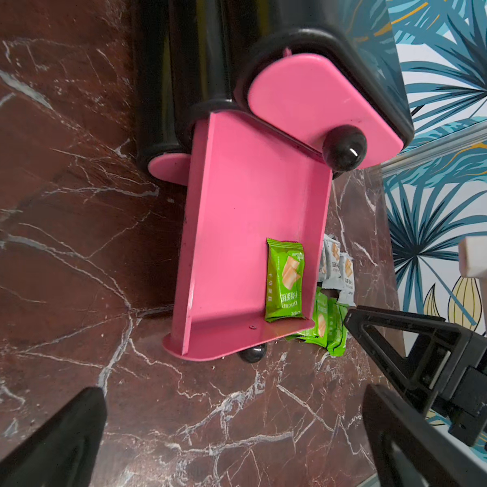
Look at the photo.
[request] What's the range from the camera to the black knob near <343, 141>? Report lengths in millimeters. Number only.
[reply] 192
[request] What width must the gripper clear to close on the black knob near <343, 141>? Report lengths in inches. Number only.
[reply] 1.2
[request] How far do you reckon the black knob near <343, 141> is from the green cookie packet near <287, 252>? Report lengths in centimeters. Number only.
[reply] 12.5
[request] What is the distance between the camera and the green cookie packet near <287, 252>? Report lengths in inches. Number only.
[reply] 11.3
